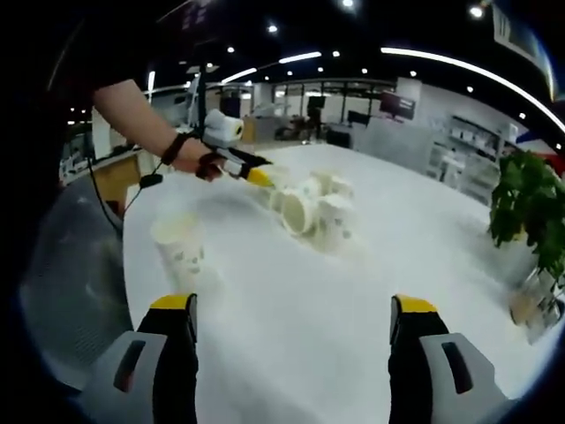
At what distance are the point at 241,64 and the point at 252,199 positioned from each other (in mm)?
5939

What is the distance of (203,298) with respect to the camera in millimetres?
204

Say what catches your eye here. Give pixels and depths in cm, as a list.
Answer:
- broad white counter [424, 256]: 28.4 cm

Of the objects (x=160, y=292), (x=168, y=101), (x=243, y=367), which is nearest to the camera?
(x=243, y=367)

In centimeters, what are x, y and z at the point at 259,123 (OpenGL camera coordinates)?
(-90.2, 261.3, -482.9)

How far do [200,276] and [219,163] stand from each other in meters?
0.209

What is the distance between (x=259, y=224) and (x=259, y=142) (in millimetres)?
5193

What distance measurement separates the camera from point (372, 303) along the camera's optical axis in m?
0.210

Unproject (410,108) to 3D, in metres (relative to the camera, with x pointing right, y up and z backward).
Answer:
(1.872, 1.677, -2.139)

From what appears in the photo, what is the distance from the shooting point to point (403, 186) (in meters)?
0.605

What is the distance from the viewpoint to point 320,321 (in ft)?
0.625

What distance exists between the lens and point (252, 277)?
243 millimetres

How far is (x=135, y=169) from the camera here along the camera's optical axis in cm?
132.2

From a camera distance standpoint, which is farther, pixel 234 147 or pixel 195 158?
pixel 234 147

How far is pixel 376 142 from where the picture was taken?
1008 millimetres

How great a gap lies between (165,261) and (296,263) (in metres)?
0.185

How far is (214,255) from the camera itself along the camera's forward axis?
0.272 meters

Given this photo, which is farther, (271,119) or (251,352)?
(271,119)
